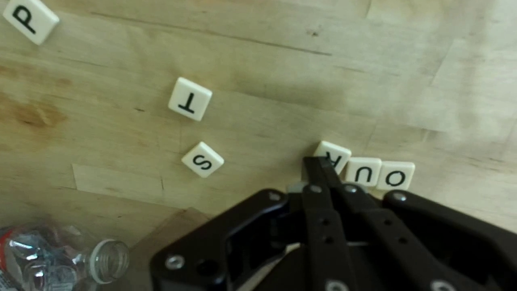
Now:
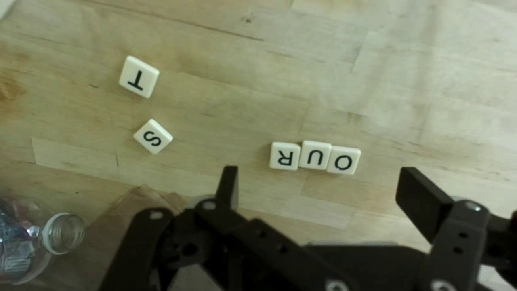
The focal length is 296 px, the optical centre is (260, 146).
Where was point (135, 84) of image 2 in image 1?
[185, 107]
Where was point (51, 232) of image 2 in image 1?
[97, 261]
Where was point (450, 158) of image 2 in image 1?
out of view
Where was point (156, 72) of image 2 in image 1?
[209, 93]
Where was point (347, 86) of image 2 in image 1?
[423, 100]
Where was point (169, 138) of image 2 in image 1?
[221, 161]
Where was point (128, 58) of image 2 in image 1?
[179, 80]
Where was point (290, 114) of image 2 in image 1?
[355, 132]
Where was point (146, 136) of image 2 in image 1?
[196, 160]
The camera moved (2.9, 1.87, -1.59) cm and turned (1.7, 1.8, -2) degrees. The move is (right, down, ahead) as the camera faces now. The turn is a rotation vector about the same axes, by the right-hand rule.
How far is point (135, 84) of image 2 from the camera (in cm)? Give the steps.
Match in image 1: (185, 107)
Lens distortion: small
Corrected for the turn = (185, 107) rotated by (-1.7, -1.8, 2) degrees = (177, 113)
Parallax in x = 177 - 135 = 42 px
Pixels from centre = 177 - 260 = -83 px
Depth = (focal length * move right - pixels from centre * move ahead) / parallax = (296 * 2.9 - (-83) * (-1.59)) / 42 = (858.4 - 131.97) / 42 = 726.43 / 42 = 17.3 cm
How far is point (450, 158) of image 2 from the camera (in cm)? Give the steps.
Match in image 1: out of view, so can't triangulate
Depth by eye ~ 18.9 cm
